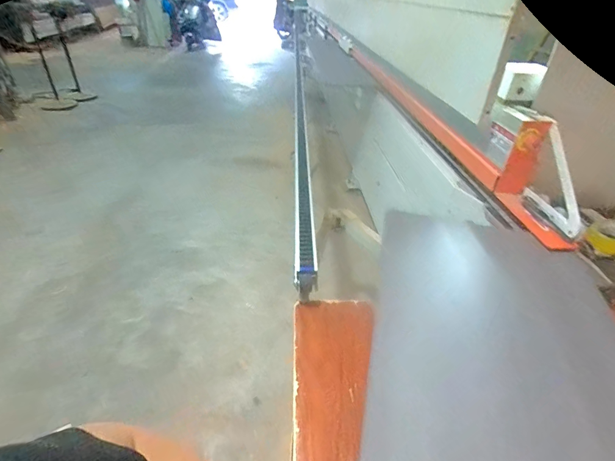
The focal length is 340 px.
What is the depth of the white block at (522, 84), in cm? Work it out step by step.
Edge pixels: (498, 96), (547, 67)
Physical span ≈ 15.6 cm
Apparent span = √((547 - 498)² + (96 - 67)²) = 57 px
Distance from the camera = focal length · physical span / apparent span = 340 · 15.6 / 57 = 93.1 cm
